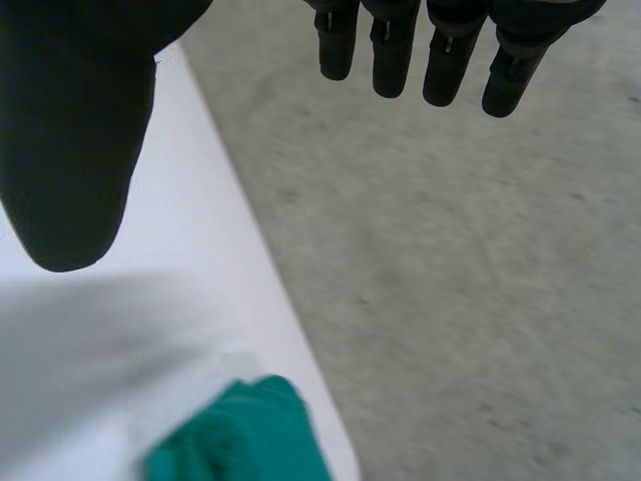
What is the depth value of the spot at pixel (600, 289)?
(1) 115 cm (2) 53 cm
2

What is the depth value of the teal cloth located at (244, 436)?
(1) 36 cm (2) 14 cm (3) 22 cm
3

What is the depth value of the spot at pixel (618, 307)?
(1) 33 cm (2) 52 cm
2

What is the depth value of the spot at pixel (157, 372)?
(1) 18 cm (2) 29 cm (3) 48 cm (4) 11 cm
2

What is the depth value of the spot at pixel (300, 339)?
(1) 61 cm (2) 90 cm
1

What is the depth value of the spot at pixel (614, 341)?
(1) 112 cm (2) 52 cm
2

